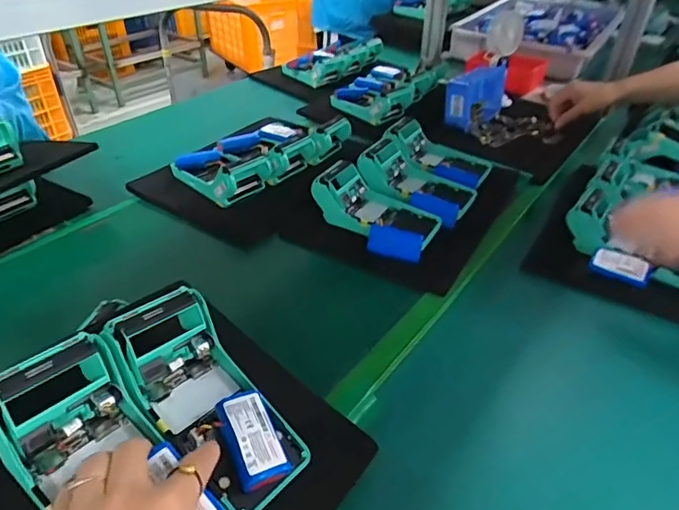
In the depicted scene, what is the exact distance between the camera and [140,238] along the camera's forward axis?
65.4 centimetres

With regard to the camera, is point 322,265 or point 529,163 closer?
point 322,265

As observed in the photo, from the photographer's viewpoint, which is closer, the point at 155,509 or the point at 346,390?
the point at 155,509

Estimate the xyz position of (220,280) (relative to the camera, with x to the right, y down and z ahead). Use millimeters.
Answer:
(-156, 33, 625)

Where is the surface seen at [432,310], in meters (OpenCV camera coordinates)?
(0.108, 0.064, 0.555)

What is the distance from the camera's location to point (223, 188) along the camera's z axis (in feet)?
2.19

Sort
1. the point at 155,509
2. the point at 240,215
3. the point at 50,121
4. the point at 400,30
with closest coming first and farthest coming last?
the point at 155,509 → the point at 240,215 → the point at 400,30 → the point at 50,121

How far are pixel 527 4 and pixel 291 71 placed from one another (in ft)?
2.88

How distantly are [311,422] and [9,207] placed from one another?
22.58 inches

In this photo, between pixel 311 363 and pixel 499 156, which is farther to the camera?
pixel 499 156

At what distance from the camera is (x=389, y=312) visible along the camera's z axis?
57.5 centimetres

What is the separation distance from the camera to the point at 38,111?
6.240ft

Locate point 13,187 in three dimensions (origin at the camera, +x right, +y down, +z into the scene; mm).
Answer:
(-448, -93, 660)

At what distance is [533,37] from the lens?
1.27 meters

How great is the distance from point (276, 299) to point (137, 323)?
10.50 inches

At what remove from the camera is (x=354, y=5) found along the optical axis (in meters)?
1.48

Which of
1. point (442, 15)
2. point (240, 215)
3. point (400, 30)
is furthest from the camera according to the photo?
point (400, 30)

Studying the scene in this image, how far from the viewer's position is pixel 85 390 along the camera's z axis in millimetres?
320

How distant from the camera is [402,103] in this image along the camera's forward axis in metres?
0.96

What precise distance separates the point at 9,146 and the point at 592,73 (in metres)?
1.17

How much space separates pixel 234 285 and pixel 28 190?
0.34m

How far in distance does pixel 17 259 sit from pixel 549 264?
2.247ft

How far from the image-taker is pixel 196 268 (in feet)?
2.08
